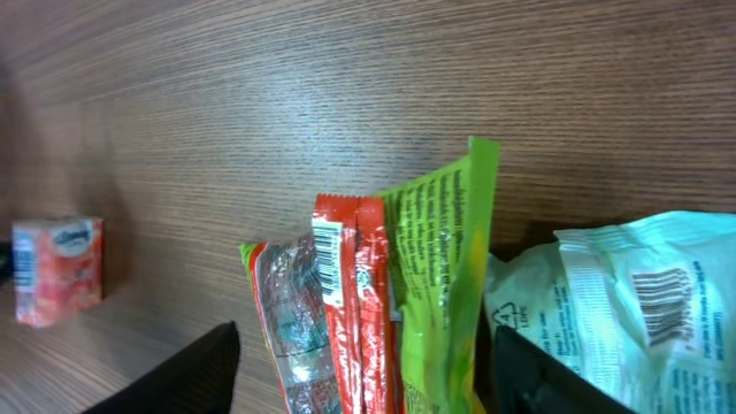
What planar move lines the claw up with the green snack bag seen at x=441, y=205, no forward motion? (in cm)

right by 2.4 cm, up by 2.2 cm

How far ahead of the fingertips, in the direction they point, is the green snack bag seen at x=441, y=205? (in cm)

3.7 cm

To reach the long red snack packet seen at x=351, y=240, how far do I go left or right, up or down, forward or back? (in cm)

left by 0.5 cm, up by 0.2 cm, forward by 4.8 cm

